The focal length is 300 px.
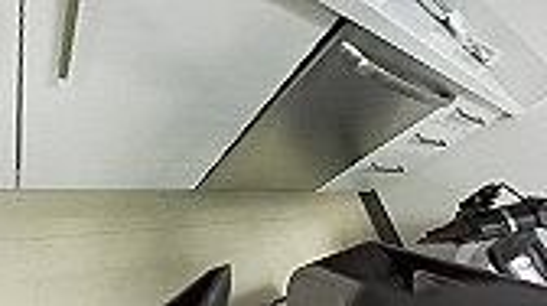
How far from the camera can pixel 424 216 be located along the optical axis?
147.1cm

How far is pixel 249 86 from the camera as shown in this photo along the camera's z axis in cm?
64.7

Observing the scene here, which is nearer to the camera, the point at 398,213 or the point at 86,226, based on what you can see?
the point at 86,226

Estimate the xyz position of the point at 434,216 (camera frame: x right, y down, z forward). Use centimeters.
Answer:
(78.2, 30.6, 143.7)

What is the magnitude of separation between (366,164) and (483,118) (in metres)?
0.50

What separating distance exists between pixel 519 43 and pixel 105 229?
5.573 ft

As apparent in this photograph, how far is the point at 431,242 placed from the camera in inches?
27.27

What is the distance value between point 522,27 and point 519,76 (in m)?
0.20

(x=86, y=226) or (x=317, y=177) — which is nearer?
(x=86, y=226)

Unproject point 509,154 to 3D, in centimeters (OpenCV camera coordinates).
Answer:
(98.1, 0.5, 122.9)

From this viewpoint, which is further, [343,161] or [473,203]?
[343,161]

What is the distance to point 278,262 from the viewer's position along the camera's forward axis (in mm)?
1190

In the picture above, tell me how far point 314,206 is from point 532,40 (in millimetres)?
1150

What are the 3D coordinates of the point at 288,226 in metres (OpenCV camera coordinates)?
(0.066, 0.327, 1.330)

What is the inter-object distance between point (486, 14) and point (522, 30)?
0.17m

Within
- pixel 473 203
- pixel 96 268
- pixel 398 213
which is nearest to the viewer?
pixel 473 203

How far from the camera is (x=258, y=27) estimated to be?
1.707 ft

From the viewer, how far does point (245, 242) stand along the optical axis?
45.31 inches

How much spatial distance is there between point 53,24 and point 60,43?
1.38 inches

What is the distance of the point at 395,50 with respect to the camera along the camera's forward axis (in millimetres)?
640

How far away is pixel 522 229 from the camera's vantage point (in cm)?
60.6

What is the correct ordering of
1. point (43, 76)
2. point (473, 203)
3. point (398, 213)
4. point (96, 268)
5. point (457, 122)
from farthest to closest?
point (398, 213)
point (457, 122)
point (96, 268)
point (473, 203)
point (43, 76)

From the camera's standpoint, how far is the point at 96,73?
529mm
